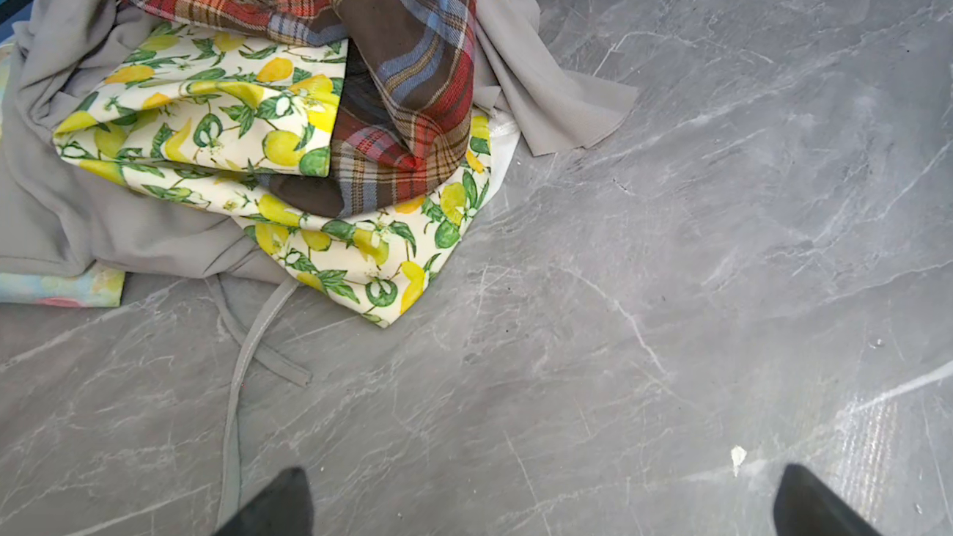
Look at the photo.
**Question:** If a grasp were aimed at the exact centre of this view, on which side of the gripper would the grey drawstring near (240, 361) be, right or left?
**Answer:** left

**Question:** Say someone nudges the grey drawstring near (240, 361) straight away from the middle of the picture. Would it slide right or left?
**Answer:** left

